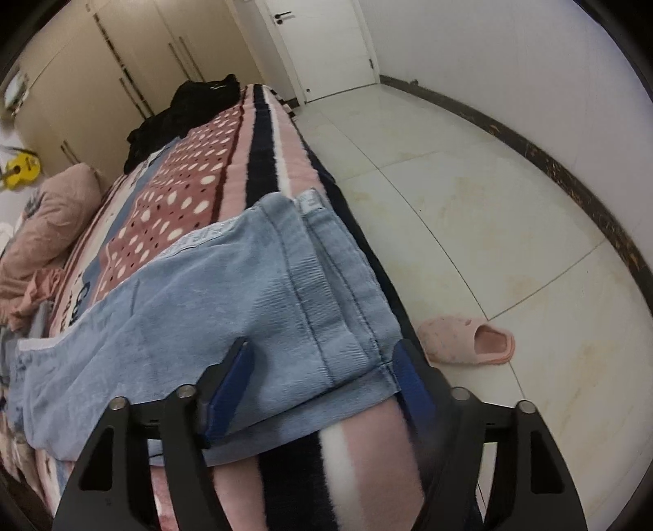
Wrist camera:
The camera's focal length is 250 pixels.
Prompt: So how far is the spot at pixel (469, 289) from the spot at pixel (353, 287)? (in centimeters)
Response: Roughly 66.1 cm.

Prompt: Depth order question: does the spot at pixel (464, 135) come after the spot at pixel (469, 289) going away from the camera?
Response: yes

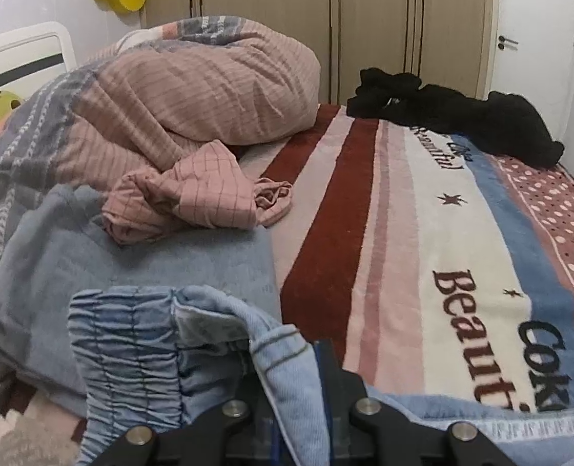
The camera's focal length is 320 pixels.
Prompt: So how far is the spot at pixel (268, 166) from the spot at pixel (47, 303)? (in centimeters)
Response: Roughly 48.1 cm.

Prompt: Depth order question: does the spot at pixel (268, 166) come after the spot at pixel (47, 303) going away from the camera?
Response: yes

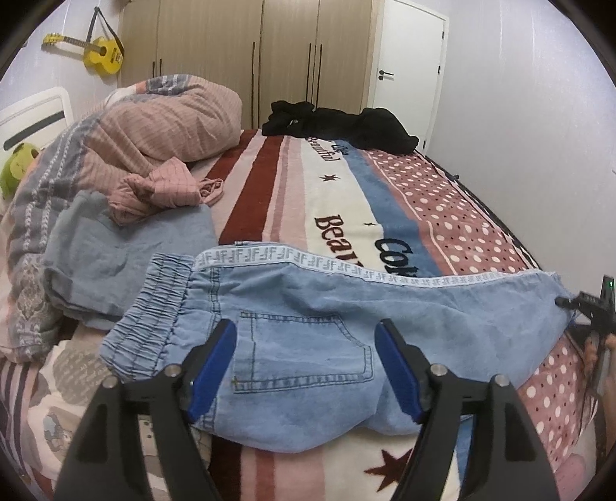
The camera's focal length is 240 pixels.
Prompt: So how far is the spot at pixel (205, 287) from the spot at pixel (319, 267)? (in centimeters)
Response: Roughly 13.4 cm.

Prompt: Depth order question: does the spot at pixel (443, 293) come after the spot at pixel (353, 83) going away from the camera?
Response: no

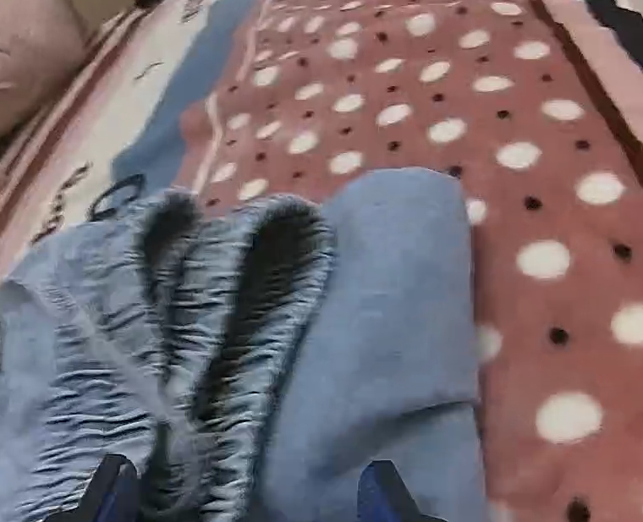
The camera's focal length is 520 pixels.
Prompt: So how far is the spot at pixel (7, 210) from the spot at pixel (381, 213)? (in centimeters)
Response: Roughly 58.1 cm.

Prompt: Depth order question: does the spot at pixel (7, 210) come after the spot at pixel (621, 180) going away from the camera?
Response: yes

